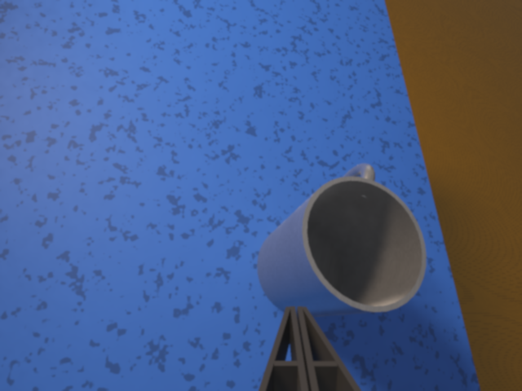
The mug: nearer than 4 in to the end effector's fingertips? (yes/no)
no
Is point [189, 104] left or right of the robot hand?
left
Estimate the camera's range to point [189, 104]. In inches, please. Just the number.
12.2
whats the distance to point [58, 301] from the gripper fingers
In inches, please. Just the number.
7.6
